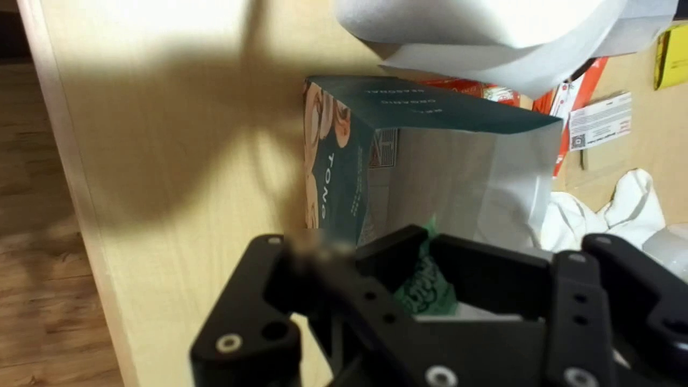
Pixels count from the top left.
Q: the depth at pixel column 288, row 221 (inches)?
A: Estimated at 19.4 inches.
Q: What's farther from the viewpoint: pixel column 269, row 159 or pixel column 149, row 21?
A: The more distant is pixel column 269, row 159.
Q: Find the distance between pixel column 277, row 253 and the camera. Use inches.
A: Looks like 4.8 inches.
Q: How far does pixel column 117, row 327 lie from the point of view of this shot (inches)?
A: Somewhere near 19.8 inches.
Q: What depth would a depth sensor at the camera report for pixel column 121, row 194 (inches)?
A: Estimated at 17.4 inches.
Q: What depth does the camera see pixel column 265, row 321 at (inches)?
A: Roughly 3.7 inches.
